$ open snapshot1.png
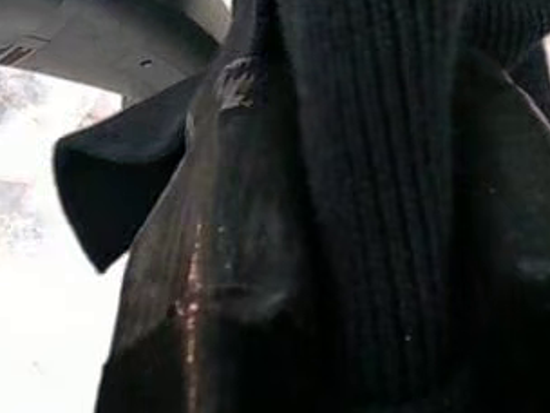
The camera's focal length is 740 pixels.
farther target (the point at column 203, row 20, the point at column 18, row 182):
The point at column 18, row 182
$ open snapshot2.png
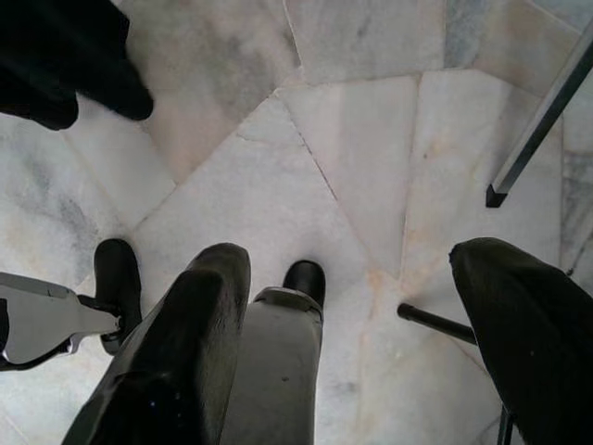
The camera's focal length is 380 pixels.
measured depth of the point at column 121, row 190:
24.4 inches
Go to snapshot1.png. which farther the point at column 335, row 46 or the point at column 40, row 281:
The point at column 40, row 281
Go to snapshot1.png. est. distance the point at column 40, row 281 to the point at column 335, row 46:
36.3 inches
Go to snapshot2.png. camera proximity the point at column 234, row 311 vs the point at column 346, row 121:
The point at column 234, row 311
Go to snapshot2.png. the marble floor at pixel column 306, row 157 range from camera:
24.0 inches
